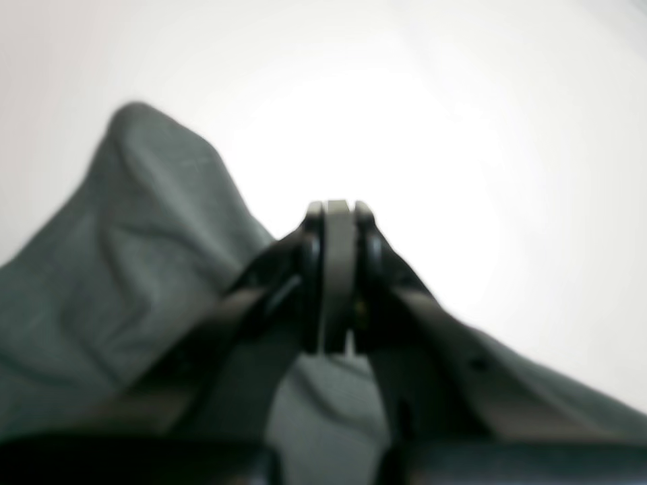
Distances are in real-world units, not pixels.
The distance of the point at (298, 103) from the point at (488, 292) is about 16.1 cm.
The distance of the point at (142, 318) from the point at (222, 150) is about 9.7 cm.
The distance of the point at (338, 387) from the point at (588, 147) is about 26.1 cm.
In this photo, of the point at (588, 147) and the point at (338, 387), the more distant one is the point at (588, 147).
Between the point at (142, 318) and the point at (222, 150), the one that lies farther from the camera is the point at (222, 150).
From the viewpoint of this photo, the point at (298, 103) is 22.4 cm away.
